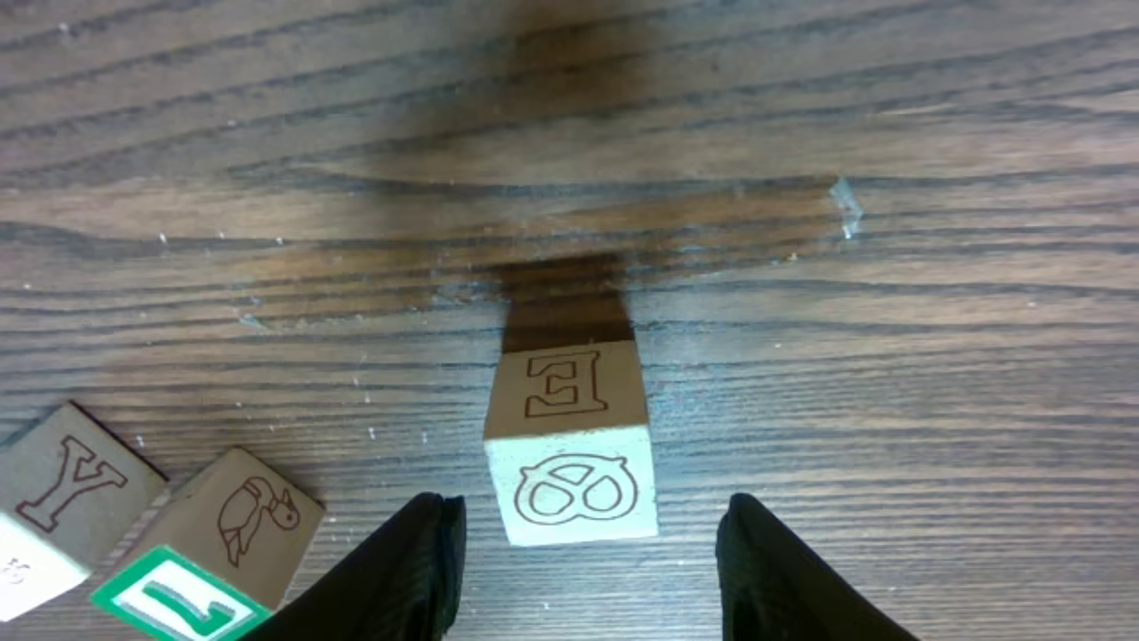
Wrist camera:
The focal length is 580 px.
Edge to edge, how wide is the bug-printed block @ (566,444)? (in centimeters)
About 2.9cm

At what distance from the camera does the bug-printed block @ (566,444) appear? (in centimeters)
About 10.4cm

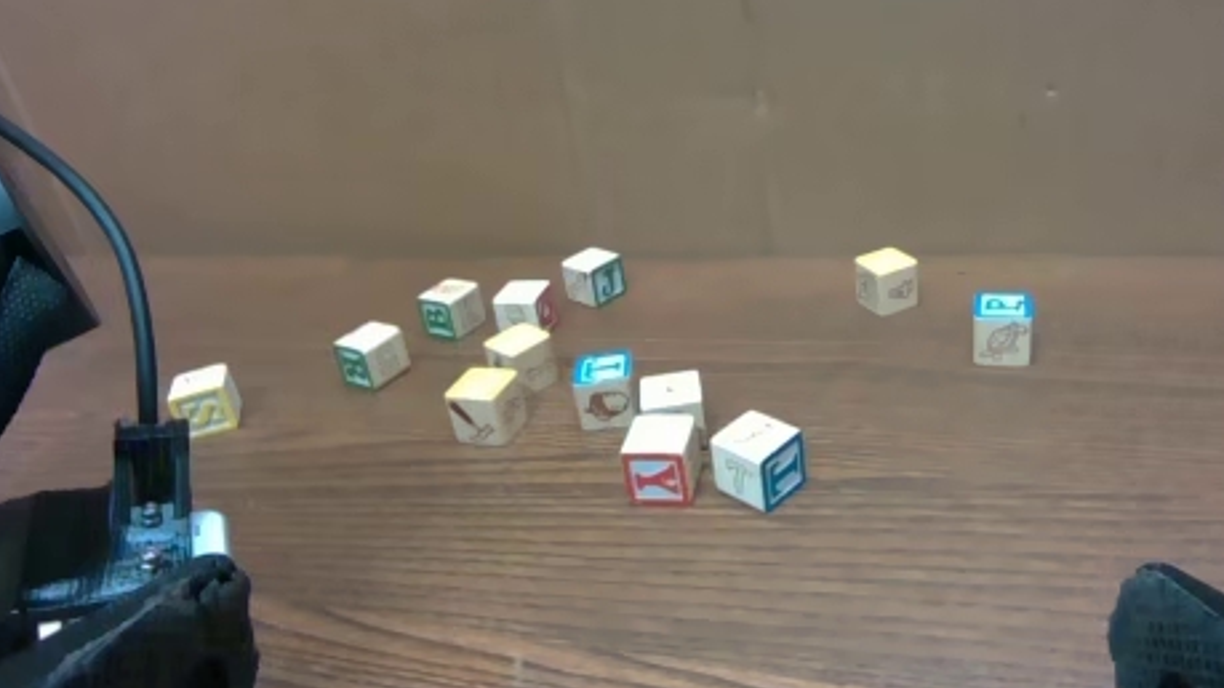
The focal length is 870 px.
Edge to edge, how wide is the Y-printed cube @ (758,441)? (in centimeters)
About 4.6cm

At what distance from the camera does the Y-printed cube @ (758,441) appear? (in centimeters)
About 38.7cm

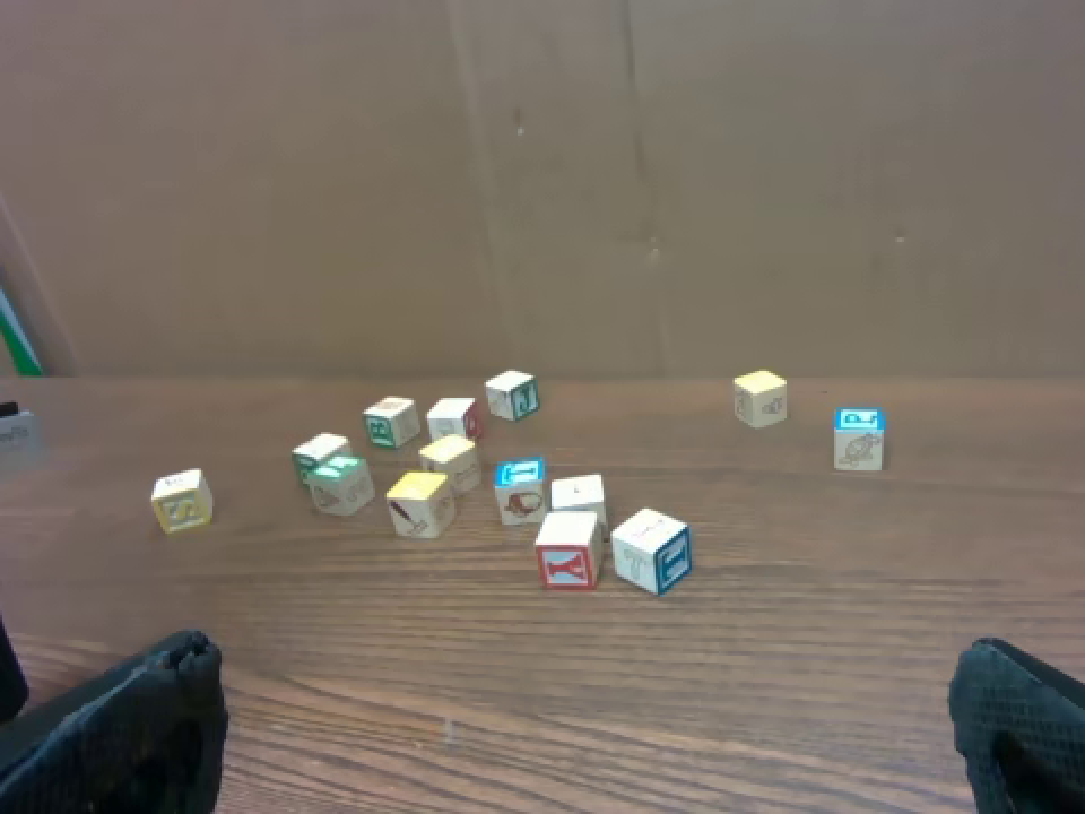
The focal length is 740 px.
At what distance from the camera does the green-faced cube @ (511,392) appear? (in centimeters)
About 59.7cm

